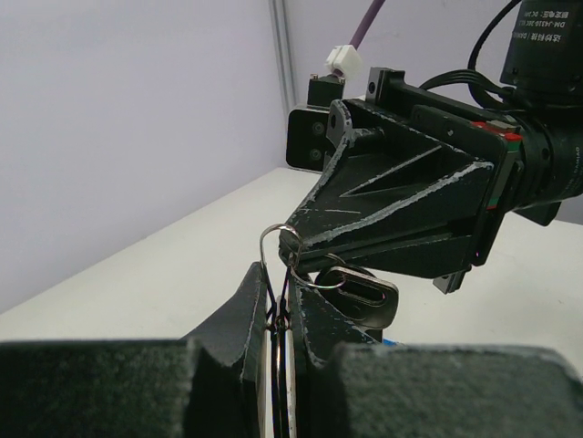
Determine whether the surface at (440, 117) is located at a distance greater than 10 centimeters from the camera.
yes

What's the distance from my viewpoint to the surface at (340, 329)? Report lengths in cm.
8 centimeters

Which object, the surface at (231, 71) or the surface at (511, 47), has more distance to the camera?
the surface at (231, 71)

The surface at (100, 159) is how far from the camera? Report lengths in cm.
67 centimeters

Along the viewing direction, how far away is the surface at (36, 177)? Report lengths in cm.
60 centimeters

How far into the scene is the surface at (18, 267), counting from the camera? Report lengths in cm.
62 centimeters

